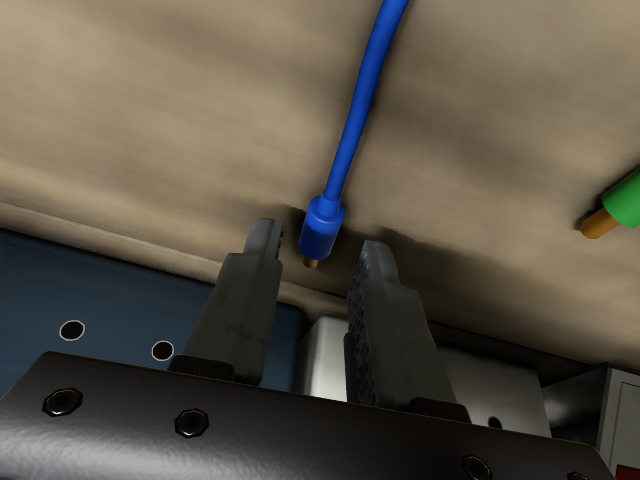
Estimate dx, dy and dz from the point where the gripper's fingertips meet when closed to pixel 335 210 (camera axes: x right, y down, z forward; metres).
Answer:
(0.007, -0.020, -0.001)

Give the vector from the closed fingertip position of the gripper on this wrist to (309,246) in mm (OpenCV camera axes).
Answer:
(-3, -6, 13)

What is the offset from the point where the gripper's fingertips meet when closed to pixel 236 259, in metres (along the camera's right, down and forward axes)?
(-0.023, -0.003, -0.039)

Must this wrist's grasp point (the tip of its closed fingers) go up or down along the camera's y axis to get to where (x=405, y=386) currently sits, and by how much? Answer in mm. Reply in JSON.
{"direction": "down", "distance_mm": 24}

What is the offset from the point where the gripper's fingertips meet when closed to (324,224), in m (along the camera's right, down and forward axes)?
(0.003, -0.014, -0.001)

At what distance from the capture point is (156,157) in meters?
0.155

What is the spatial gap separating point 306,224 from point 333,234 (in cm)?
1.2

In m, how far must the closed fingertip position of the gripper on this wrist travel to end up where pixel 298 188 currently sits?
0.031

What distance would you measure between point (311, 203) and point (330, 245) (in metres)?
0.021

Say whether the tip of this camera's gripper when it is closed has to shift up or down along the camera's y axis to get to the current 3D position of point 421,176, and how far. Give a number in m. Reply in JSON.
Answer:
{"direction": "up", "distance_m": 0.032}

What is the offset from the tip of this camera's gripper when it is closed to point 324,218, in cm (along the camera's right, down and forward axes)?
(0.3, -1.7, -0.1)

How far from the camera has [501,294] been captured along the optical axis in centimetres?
20.5

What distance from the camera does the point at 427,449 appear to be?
6.2 centimetres

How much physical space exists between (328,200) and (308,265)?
0.146ft

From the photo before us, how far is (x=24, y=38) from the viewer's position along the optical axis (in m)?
0.121

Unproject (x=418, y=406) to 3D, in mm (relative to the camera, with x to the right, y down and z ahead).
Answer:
(20, 34, 80)

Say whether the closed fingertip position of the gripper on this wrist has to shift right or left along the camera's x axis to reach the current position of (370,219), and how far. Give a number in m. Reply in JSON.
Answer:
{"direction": "right", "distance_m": 0.023}

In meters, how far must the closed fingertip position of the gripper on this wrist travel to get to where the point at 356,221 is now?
0.030

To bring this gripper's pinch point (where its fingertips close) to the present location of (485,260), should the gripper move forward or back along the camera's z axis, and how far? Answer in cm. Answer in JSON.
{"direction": "forward", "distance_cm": 3.1}

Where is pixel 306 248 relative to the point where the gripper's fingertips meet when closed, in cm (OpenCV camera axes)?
(-0.4, -0.5, 1.5)
